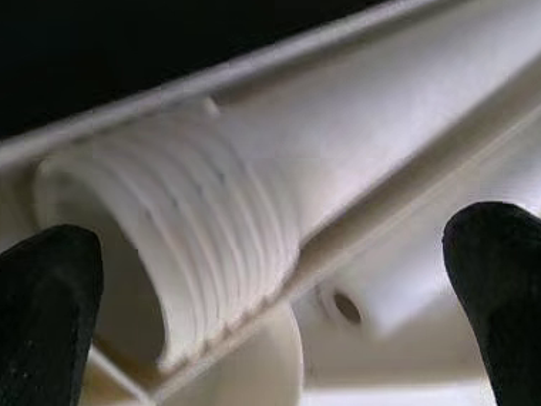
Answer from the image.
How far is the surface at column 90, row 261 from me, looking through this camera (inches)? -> The camera is 3.5 inches from the surface at column 90, row 261.
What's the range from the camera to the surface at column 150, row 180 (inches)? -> About 3.8 inches from the camera.
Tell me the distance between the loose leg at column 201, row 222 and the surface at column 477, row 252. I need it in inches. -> The distance is about 1.8 inches.
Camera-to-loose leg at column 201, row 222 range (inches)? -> It's about 4.0 inches away.
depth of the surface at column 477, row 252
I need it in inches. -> Around 3.6 inches.
